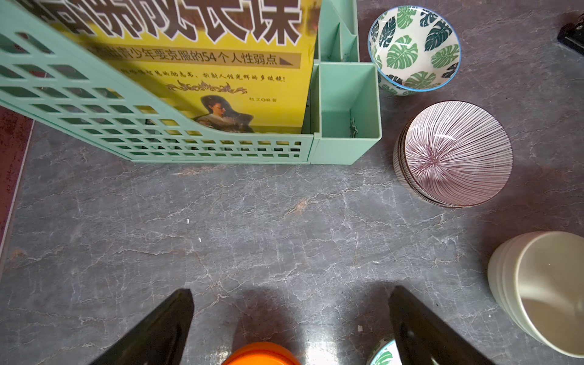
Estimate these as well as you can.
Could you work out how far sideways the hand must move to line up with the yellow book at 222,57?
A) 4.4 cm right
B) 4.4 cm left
B)
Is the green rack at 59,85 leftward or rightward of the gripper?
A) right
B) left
B)
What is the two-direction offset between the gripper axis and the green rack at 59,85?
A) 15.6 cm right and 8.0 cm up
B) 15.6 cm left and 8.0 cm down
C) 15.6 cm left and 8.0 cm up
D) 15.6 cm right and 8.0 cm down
C)
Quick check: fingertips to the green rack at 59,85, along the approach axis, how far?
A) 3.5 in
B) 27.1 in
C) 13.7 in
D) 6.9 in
A)
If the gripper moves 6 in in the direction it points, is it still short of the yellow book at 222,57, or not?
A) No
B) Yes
A)
